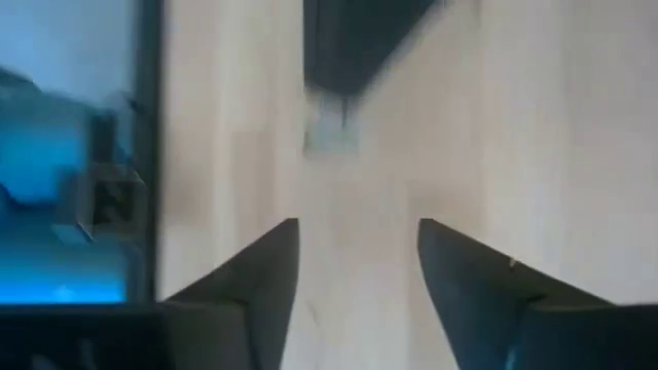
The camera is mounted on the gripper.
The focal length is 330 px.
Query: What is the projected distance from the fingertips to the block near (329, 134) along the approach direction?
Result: 139 millimetres
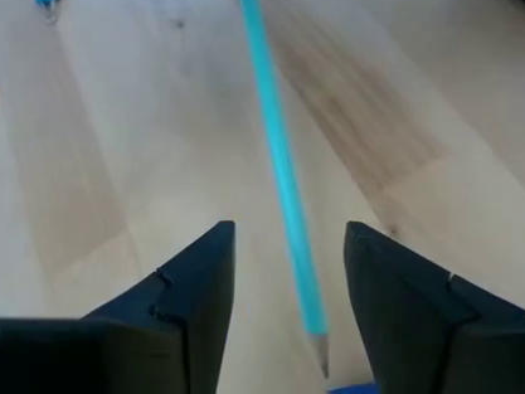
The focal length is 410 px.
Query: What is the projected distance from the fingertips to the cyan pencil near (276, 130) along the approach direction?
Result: 70 millimetres
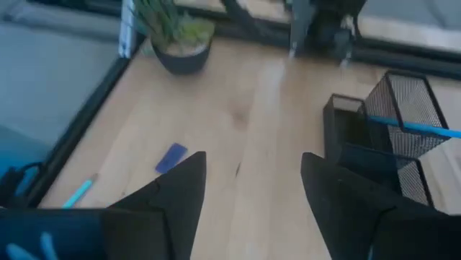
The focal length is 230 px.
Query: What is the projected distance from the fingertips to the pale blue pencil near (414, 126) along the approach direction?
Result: 172 millimetres
